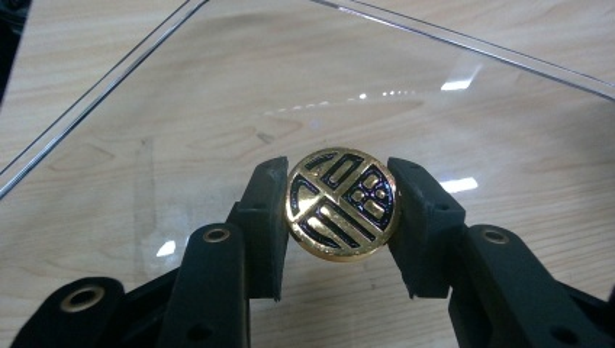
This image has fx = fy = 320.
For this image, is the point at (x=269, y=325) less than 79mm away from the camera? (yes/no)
No
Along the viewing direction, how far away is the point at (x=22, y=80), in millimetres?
188
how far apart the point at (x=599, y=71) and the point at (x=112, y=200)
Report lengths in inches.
11.6
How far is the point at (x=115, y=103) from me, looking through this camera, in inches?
7.1
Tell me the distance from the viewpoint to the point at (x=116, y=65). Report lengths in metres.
0.196
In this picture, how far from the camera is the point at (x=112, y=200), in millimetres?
152
